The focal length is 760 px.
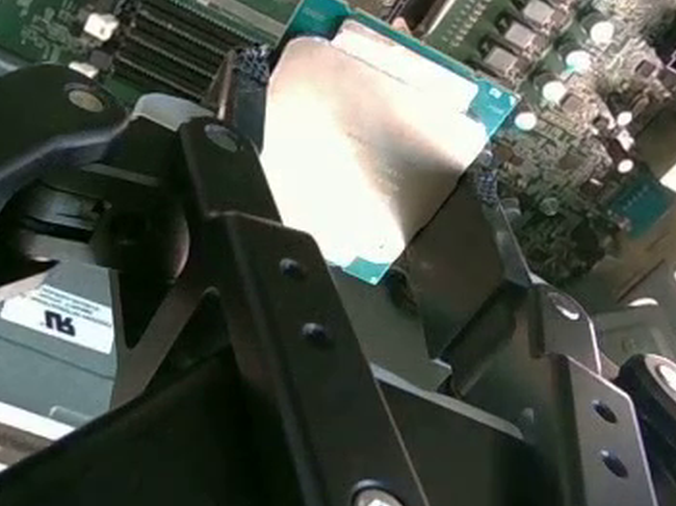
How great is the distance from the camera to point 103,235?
105 mm

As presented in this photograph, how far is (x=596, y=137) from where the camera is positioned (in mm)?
296

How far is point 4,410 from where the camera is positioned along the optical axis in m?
0.163

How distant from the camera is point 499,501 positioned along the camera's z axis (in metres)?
0.084

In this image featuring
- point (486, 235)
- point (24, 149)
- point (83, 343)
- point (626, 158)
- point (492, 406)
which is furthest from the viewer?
point (626, 158)

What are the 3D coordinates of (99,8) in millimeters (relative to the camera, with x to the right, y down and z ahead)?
(-80, -82, 245)

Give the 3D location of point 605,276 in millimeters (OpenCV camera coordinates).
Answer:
(108, 9, 315)

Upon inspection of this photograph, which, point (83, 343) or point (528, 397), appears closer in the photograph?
point (528, 397)

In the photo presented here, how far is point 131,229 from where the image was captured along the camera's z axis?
0.355 feet

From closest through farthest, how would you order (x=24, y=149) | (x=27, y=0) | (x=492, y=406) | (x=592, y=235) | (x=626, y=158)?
(x=24, y=149)
(x=492, y=406)
(x=27, y=0)
(x=626, y=158)
(x=592, y=235)

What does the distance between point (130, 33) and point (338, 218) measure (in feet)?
0.476

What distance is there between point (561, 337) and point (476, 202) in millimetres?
39

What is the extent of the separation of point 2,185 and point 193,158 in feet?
0.088

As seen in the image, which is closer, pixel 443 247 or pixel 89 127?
pixel 89 127

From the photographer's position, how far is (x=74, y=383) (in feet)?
0.610

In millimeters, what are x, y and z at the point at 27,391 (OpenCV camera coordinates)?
(-70, 31, 171)

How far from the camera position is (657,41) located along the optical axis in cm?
27.1

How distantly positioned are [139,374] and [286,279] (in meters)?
0.029

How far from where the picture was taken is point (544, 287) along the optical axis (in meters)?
0.127

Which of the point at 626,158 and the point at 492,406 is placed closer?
the point at 492,406

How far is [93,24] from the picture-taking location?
243 millimetres

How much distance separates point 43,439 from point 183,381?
110mm

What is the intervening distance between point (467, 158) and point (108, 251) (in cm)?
7.4
